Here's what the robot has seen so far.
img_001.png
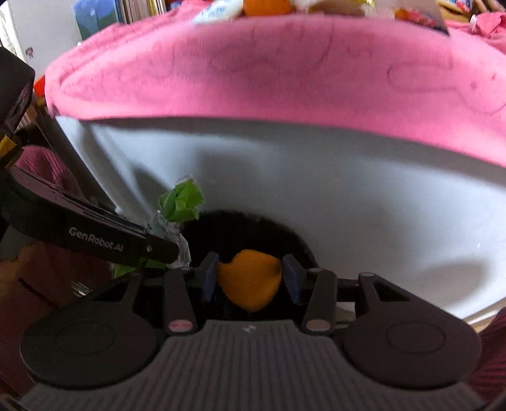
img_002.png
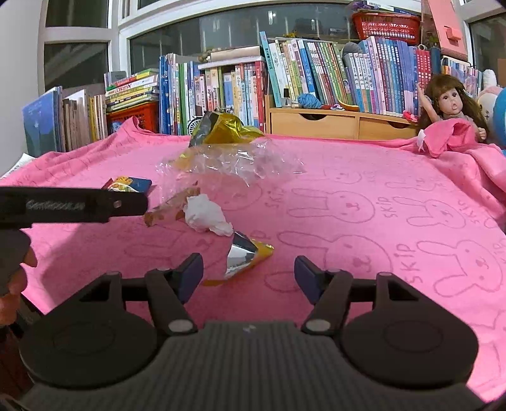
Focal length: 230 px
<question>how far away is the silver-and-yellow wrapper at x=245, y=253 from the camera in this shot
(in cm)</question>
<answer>about 16.8 cm</answer>
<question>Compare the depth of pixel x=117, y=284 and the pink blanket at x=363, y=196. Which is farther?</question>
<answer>the pink blanket at x=363, y=196</answer>
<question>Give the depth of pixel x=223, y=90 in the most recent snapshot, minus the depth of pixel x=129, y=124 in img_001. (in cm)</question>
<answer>29.0 cm</answer>
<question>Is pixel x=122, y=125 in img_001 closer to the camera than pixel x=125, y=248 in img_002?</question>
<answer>nope</answer>
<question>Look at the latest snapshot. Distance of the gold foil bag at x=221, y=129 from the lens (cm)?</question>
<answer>about 29.8 cm</answer>
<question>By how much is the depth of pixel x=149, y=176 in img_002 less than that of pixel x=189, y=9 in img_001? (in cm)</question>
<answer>15.6 cm</answer>
